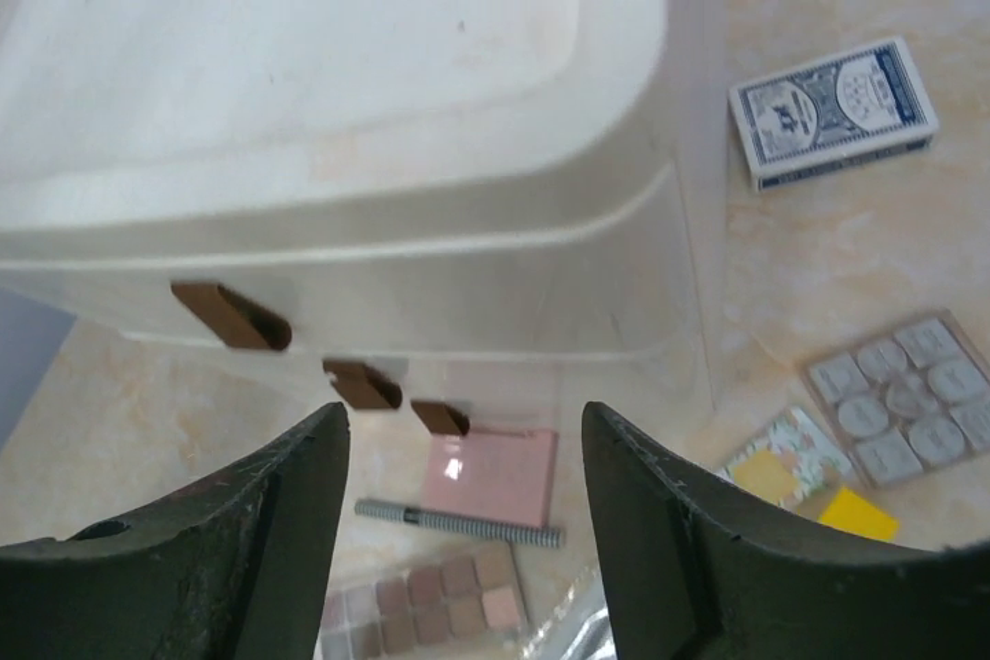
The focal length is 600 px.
Which way, left or right, should the blue-grey patterned card box @ <831, 116> be pushed, as seen from the camera, to bring it to the middle of the picture?
(A) left (B) right

(A) left

Because of the blue-grey patterned card box @ <831, 116>, which side of the frame is the safe lane, left or right?
(A) right (B) left

(B) left

